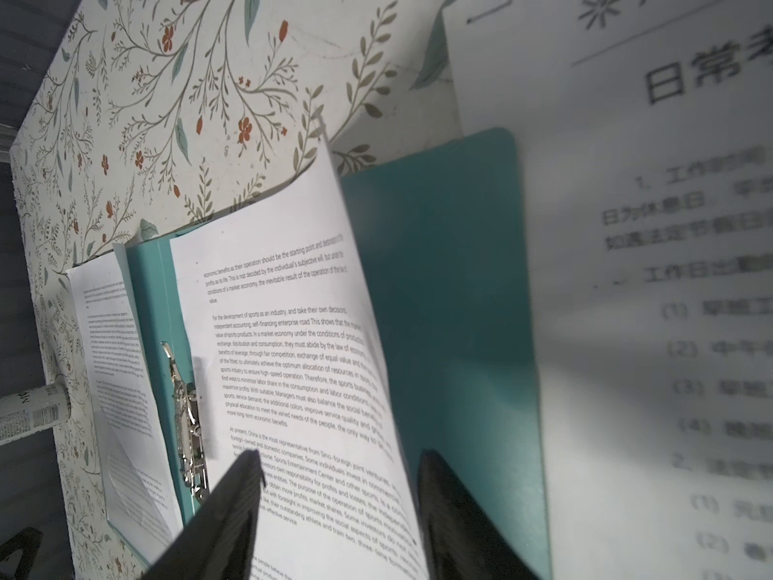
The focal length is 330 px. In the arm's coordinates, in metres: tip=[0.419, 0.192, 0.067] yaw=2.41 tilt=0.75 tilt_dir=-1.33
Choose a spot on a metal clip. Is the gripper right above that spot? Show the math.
Metal clip: pixel (191, 452)
Spot straight below the gripper: (411, 405)
Offset right in the image ≈ -0.162 m
Offset up in the image ≈ -0.070 m
Image right, in the arm's axes = (cos(yaw), sin(yaw)) = (cos(2.41), sin(2.41)) = (-0.744, 0.668)
Image up, in the arm's axes = (-sin(yaw), cos(yaw)) = (-0.668, -0.744)
Move = offset right · image right + offset up · image up = -0.162 · (-0.744, 0.668) + (-0.070) · (-0.668, -0.744) = (0.167, -0.056) m
Target = tip + move = (0.419, 0.192) + (0.167, -0.056) = (0.586, 0.136) m
Length of the move = √(0.167² + (-0.056)²) = 0.176 m
Lined up (within 0.02 m)? 0.176 ≥ 0.02, so no
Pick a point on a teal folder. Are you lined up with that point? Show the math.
Teal folder: pixel (436, 208)
Spot straight below the gripper: (411, 405)
Offset right in the image ≈ 0.010 m
Offset up in the image ≈ 0.074 m
Image right, in the arm's axes = (cos(yaw), sin(yaw)) = (cos(2.41), sin(2.41)) = (-0.744, 0.668)
Image up, in the arm's axes = (-sin(yaw), cos(yaw)) = (-0.668, -0.744)
Move = offset right · image right + offset up · image up = 0.010 · (-0.744, 0.668) + 0.074 · (-0.668, -0.744) = (-0.057, -0.048) m
Target = tip + move = (0.419, 0.192) + (-0.057, -0.048) = (0.362, 0.144) m
Length of the move = √((-0.057)² + (-0.048)²) = 0.075 m
Lined up (within 0.02 m)? 0.075 ≥ 0.02, so no
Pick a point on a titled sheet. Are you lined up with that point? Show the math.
Titled sheet: pixel (654, 101)
Spot straight below the gripper: (411, 405)
Offset right in the image ≈ 0.069 m
Offset up in the image ≈ 0.095 m
Image right, in the arm's axes = (cos(yaw), sin(yaw)) = (cos(2.41), sin(2.41)) = (-0.744, 0.668)
Image up, in the arm's axes = (-sin(yaw), cos(yaw)) = (-0.668, -0.744)
Move = offset right · image right + offset up · image up = 0.069 · (-0.744, 0.668) + 0.095 · (-0.668, -0.744) = (-0.115, -0.025) m
Target = tip + move = (0.419, 0.192) + (-0.115, -0.025) = (0.304, 0.167) m
Length of the move = √((-0.115)² + (-0.025)²) = 0.118 m
Lined up (within 0.02 m)? 0.118 ≥ 0.02, so no
